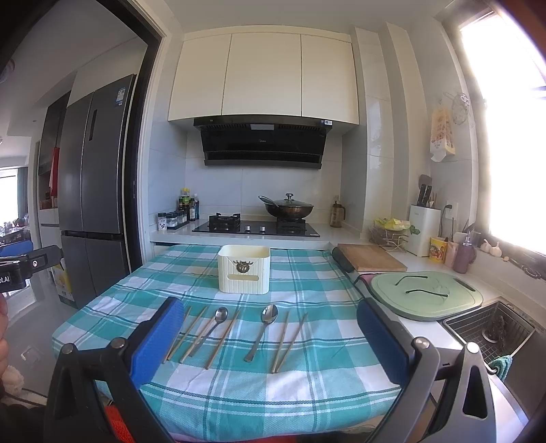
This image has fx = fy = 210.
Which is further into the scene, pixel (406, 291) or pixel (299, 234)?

pixel (299, 234)

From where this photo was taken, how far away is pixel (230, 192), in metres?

around 1.60 m

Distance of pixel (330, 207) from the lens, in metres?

around 1.61 m

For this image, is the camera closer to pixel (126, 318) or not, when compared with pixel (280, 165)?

yep

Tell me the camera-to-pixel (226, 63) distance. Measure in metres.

around 1.03 m

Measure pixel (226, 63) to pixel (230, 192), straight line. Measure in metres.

around 0.99 m

